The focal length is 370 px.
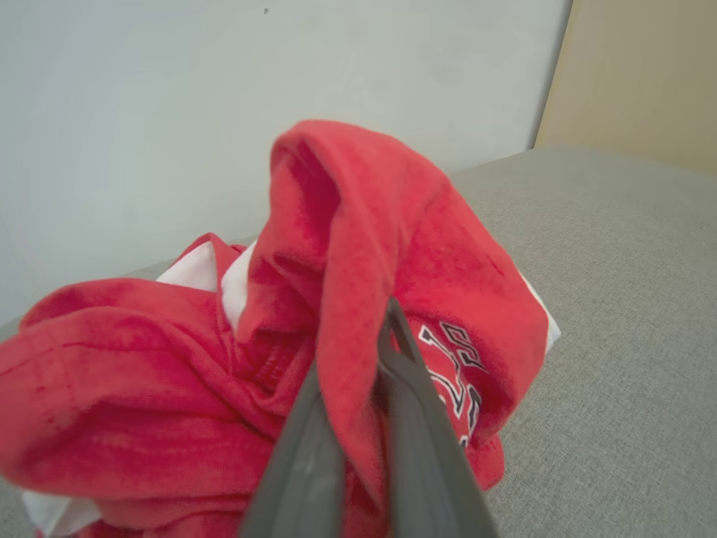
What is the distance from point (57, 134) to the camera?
0.343 meters

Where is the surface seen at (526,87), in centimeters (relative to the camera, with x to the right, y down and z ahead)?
(35.7, -38.7, 78.2)

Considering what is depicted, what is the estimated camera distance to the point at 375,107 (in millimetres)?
555

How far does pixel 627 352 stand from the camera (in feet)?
0.703

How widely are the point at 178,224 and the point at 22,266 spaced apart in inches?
5.91

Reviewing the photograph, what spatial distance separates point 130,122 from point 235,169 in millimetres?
119

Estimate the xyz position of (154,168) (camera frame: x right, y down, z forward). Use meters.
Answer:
(-0.217, -0.106, 0.410)

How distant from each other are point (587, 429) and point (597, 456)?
15 mm

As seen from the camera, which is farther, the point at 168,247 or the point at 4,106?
the point at 168,247

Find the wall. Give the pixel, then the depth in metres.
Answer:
(128, 113), 0.373 metres

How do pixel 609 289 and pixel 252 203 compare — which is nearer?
pixel 609 289

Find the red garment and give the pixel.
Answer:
(382, 247)

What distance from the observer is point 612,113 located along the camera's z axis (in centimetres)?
66.4

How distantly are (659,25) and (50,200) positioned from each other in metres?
0.883

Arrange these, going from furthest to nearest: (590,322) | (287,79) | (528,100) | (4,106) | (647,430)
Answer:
(528,100), (287,79), (4,106), (590,322), (647,430)

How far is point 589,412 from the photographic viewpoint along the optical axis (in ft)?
0.593

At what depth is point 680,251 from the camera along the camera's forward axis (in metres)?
0.312

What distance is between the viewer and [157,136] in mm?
399

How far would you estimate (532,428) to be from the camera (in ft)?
0.566
